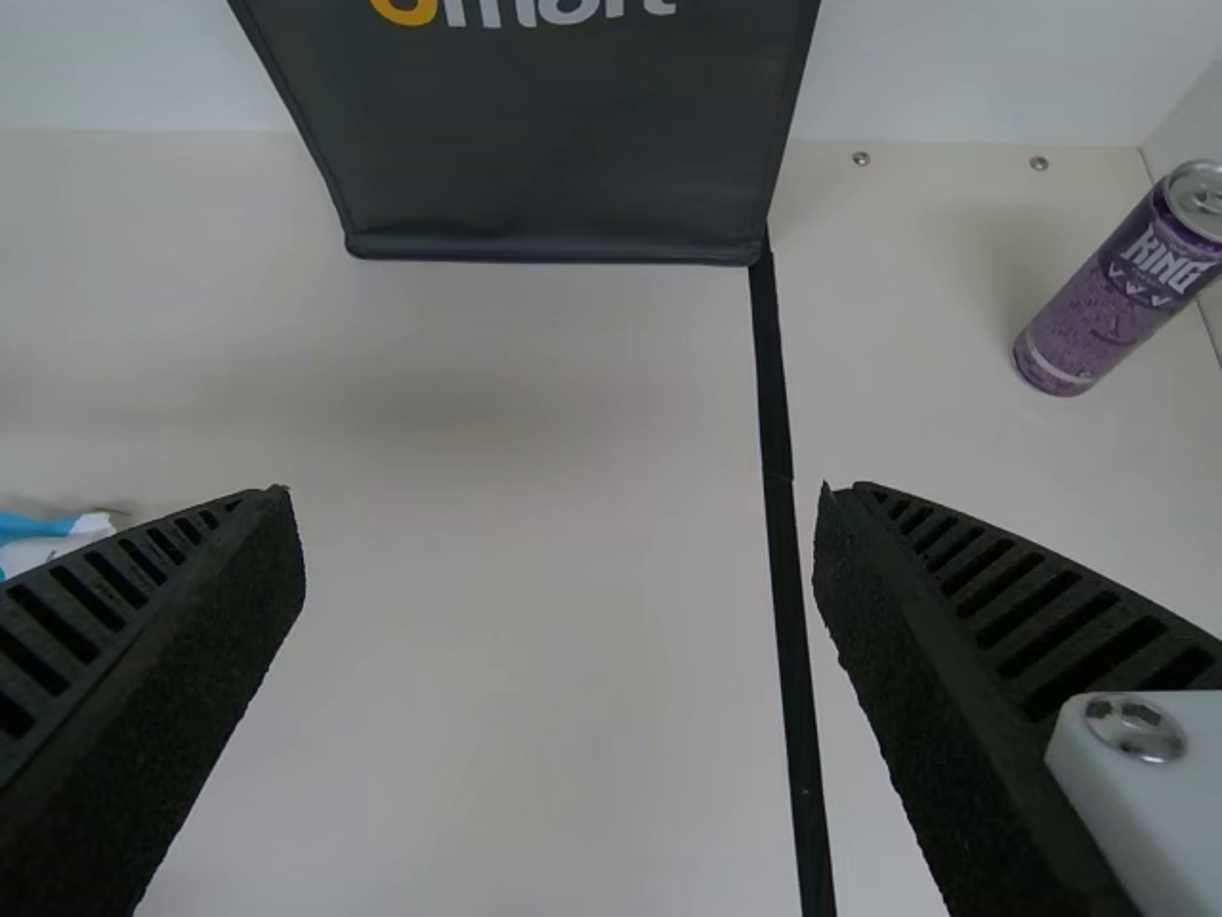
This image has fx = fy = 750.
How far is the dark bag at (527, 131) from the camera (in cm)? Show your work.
Actual span ≈ 29.0 cm
Edges: (302, 131), (787, 131)
Apparent span = 787 − 302 = 485 px
Depth = focal length × actual span ÷ apparent span = 750 × 29.0 ÷ 485 = 44.8 cm
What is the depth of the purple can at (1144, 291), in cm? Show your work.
Actual span ≈ 5.4 cm
Edges: (1101, 248), (1171, 318)
Apparent span = √((1171 − 1101)² + (318 − 248)²) = 99 px
Depth = focal length × actual span ÷ apparent span = 750 × 5.4 ÷ 99 = 40.9 cm
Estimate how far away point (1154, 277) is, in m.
0.393
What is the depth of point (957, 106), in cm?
56.9
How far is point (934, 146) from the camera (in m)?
0.596
